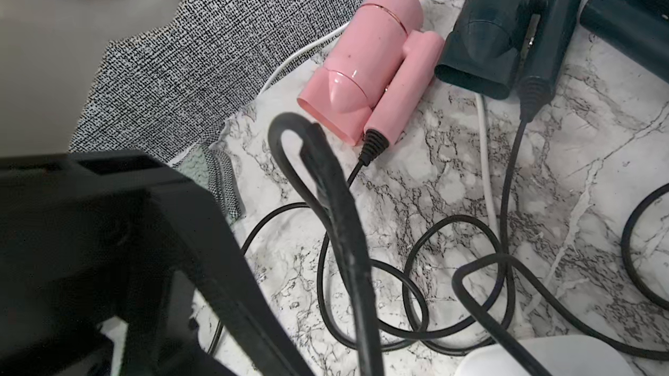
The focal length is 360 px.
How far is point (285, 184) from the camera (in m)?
0.386
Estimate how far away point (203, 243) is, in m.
0.103
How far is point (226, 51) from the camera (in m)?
0.503
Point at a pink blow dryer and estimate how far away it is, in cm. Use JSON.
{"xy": [362, 92], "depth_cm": 35.2}
